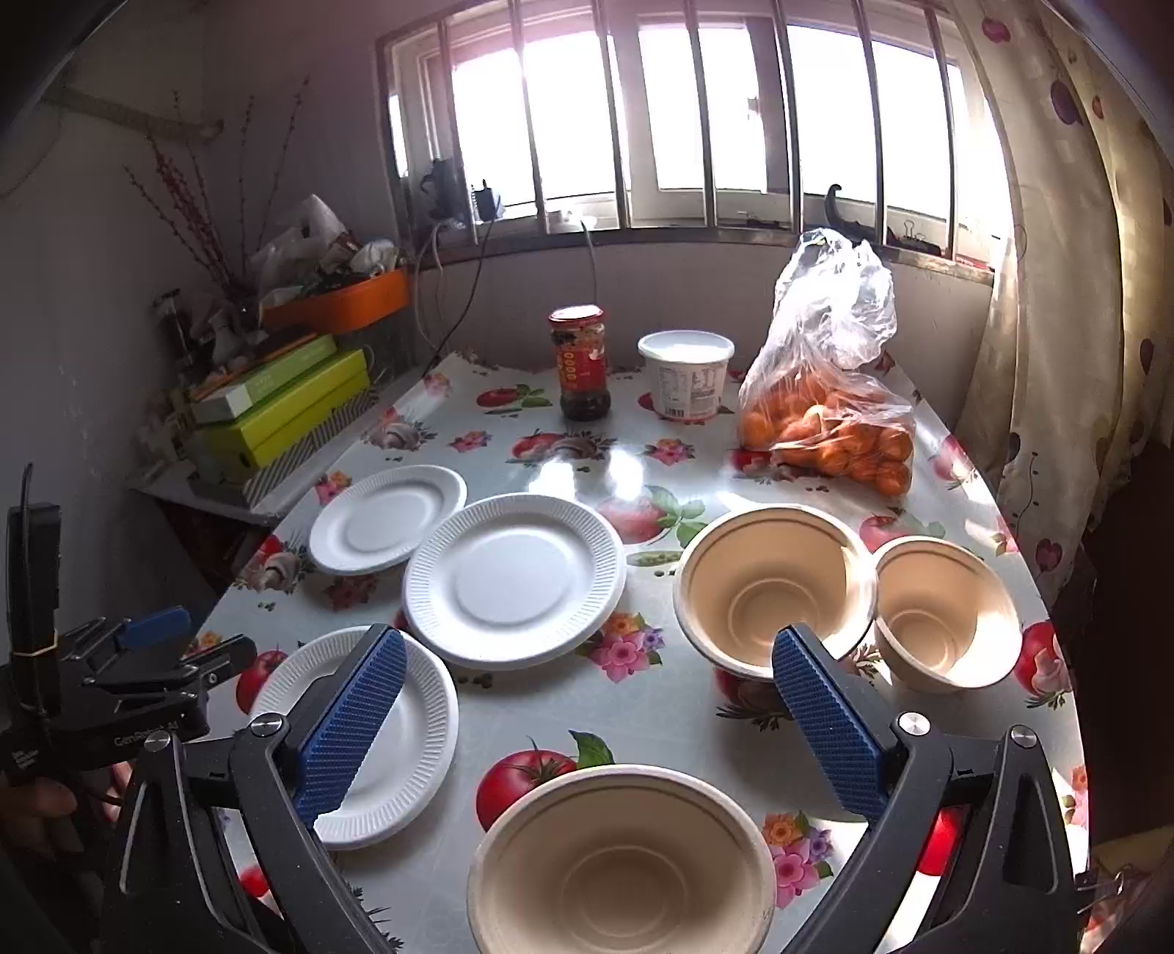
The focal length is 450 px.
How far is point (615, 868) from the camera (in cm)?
17.5
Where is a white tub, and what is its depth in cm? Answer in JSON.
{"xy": [687, 375], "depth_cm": 49.5}
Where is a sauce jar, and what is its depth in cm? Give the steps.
Pixel: (582, 364)
Endpoints: (556, 365), (606, 361)
Size in the image = sqrt((606 - 556)^2 + (365 - 361)^2) = 50 px
True size: about 6.1 cm
Distance from the camera = focal length * true size / size in the image = 450 * 6.1 / 50 = 54.9 cm
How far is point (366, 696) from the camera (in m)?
0.086
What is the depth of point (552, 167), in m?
0.630
